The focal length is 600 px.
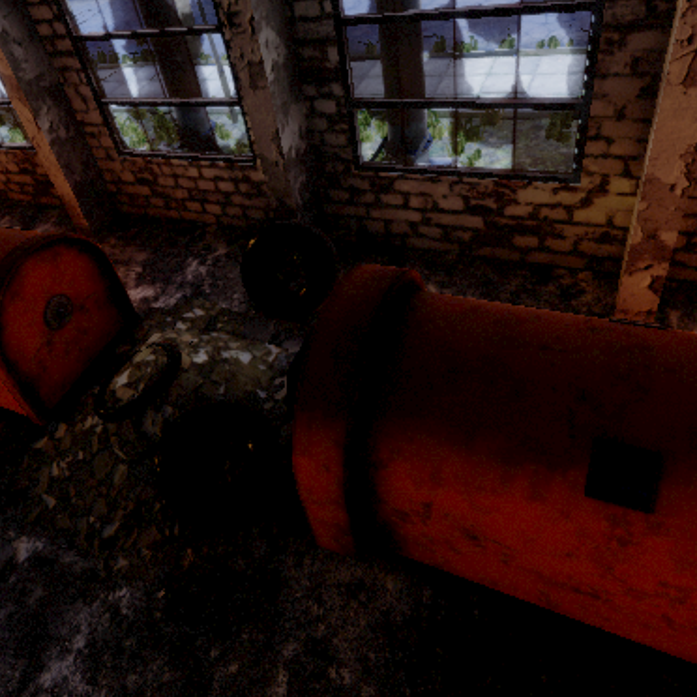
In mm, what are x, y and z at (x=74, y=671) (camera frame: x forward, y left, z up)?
(5714, 2637, -3044)

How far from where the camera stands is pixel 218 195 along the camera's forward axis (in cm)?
981

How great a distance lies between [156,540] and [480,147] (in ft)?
30.4

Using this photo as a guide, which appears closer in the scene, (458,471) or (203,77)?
(458,471)

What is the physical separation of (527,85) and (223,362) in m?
9.88

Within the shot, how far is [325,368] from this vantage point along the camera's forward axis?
498 cm

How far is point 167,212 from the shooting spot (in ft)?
34.7

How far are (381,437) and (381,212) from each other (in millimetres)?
4754

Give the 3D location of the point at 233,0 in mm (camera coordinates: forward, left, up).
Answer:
(6322, 1315, 3958)

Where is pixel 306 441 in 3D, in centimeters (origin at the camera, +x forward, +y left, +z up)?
(508, 39, -75)

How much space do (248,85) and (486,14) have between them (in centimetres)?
282

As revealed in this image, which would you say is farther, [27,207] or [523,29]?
[523,29]

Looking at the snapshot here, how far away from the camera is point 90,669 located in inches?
225

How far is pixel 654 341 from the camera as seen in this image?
486 cm

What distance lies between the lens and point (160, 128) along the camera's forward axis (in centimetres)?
1396

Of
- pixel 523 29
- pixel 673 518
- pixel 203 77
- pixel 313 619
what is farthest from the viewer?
pixel 203 77

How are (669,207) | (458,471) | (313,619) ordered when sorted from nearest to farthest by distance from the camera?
(458,471) → (313,619) → (669,207)

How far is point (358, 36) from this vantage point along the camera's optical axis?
16.9 m

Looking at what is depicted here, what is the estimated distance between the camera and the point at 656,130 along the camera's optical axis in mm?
6035

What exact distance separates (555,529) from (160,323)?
244 inches

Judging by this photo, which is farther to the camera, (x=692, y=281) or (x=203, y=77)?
(x=203, y=77)

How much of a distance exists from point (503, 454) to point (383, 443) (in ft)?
2.97

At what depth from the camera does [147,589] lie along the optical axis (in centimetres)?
619
